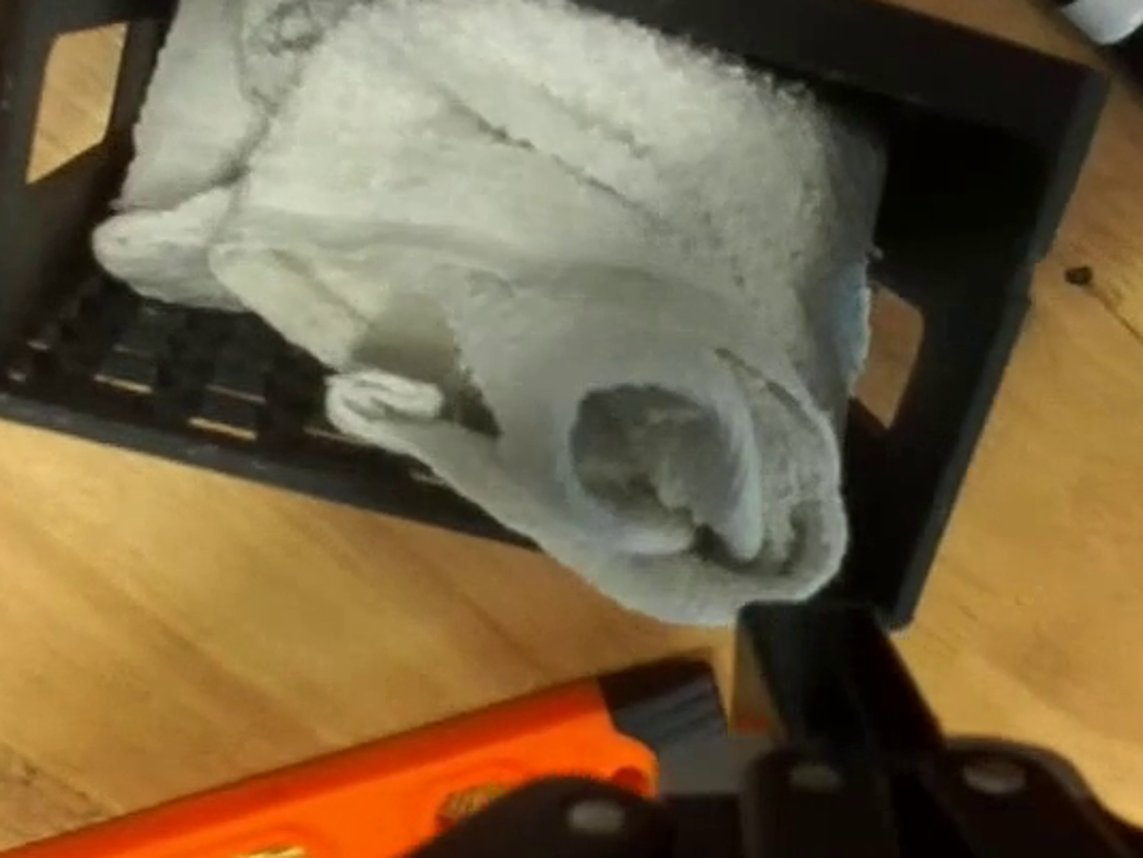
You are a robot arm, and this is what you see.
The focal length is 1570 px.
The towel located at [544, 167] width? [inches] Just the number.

2.4

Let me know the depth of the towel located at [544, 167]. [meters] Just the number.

0.196

